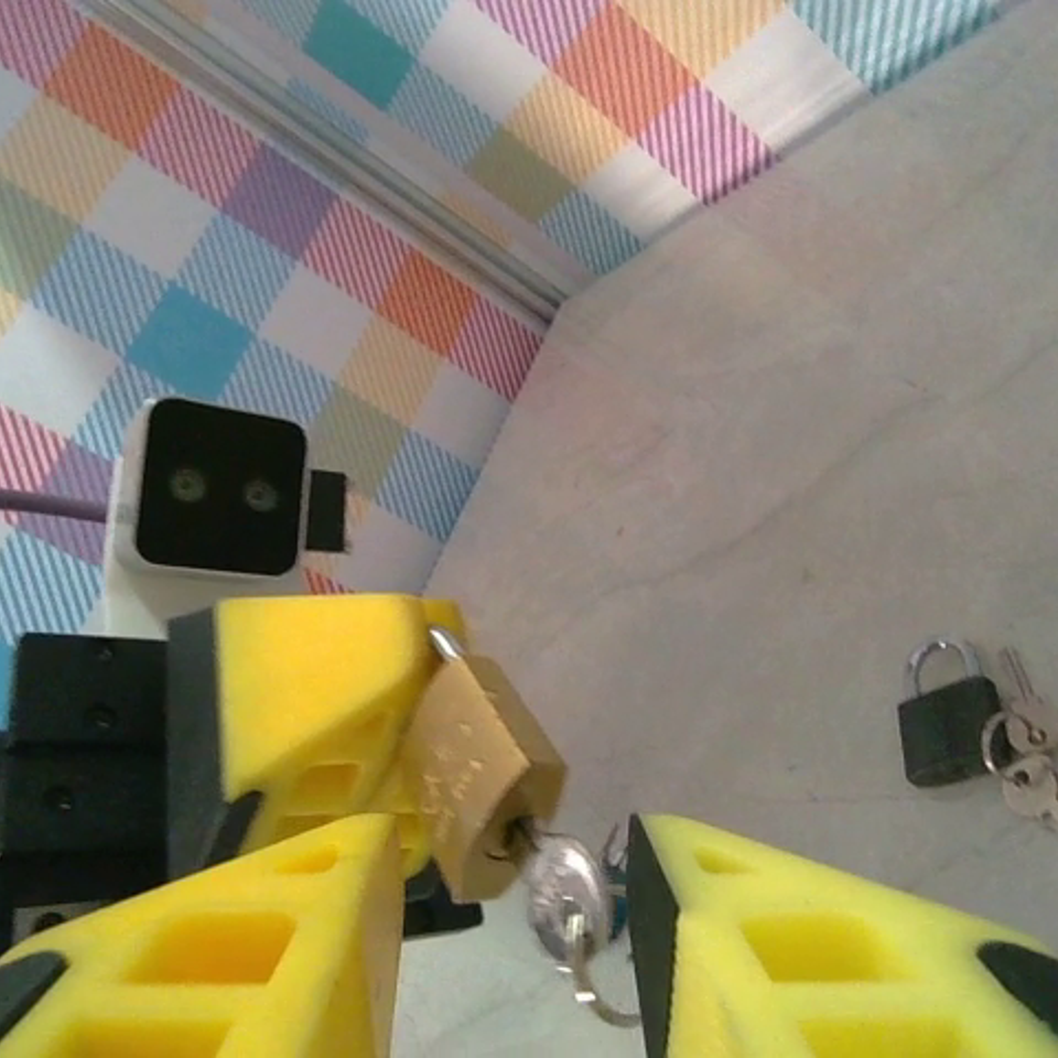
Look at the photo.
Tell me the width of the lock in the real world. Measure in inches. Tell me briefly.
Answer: Close to 1.2 inches.
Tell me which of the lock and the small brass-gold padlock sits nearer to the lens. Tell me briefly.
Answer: The small brass-gold padlock is closer.
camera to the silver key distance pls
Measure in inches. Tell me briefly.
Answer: Around 4.1 inches.
